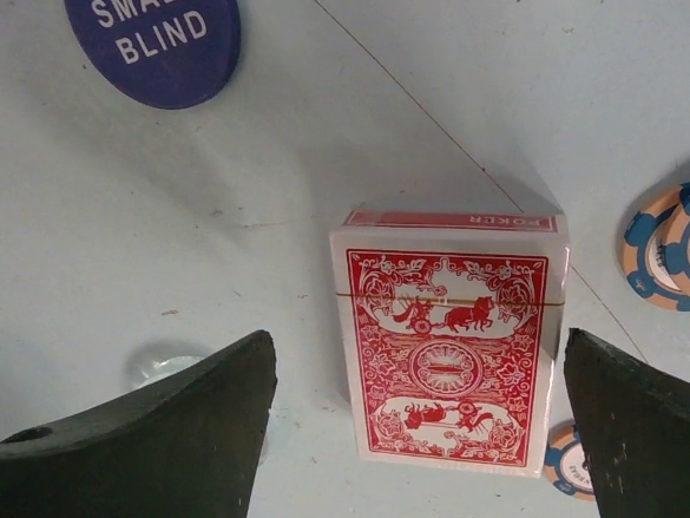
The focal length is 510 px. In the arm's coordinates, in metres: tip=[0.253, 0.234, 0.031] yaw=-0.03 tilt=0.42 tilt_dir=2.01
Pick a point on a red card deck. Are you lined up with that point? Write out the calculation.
Red card deck: at (447, 277)
Going straight down, the gripper lands at: (421, 340)
Gap right in the image: about 0.007 m
Gap up in the image: about 0.021 m
Image right, in the arm's axes = (cos(yaw), sin(yaw)) = (cos(-0.03), sin(-0.03)) = (1.000, -0.030)
Image up, in the arm's axes = (-sin(yaw), cos(yaw)) = (0.030, 1.000)
Move = gap right * image right + gap up * image up = 0.007 * (1.000, -0.030) + 0.021 * (0.030, 1.000) = (0.008, 0.021) m
Target = tip + move = (0.253, 0.234) + (0.008, 0.021) = (0.261, 0.255) m
Length of the move = sqrt(0.008^2 + 0.021^2) = 0.022 m
Lined up (within 0.02 m)? 0.022 >= 0.02, so no
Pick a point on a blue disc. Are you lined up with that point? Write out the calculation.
Blue disc: at (162, 44)
Going straight down, the gripper lands at: (421, 340)
Gap right in the image: about -0.073 m
Gap up in the image: about 0.078 m
Image right, in the arm's axes = (cos(yaw), sin(yaw)) = (cos(-0.03), sin(-0.03)) = (1.000, -0.030)
Image up, in the arm's axes = (-sin(yaw), cos(yaw)) = (0.030, 1.000)
Move = gap right * image right + gap up * image up = -0.073 * (1.000, -0.030) + 0.078 * (0.030, 1.000) = (-0.071, 0.080) m
Target = tip + move = (0.253, 0.234) + (-0.071, 0.080) = (0.182, 0.314) m
Length of the move = sqrt((-0.071)^2 + 0.080^2) = 0.107 m
Lined up (within 0.02 m)? 0.107 >= 0.02, so no
